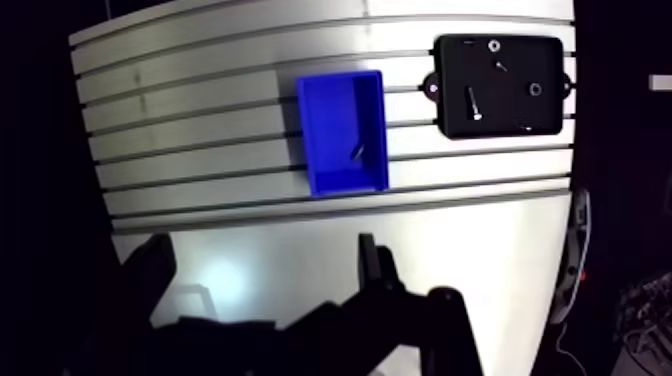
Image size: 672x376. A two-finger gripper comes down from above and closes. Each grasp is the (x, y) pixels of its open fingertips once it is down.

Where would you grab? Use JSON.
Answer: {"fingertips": [[360, 123], [395, 121]]}

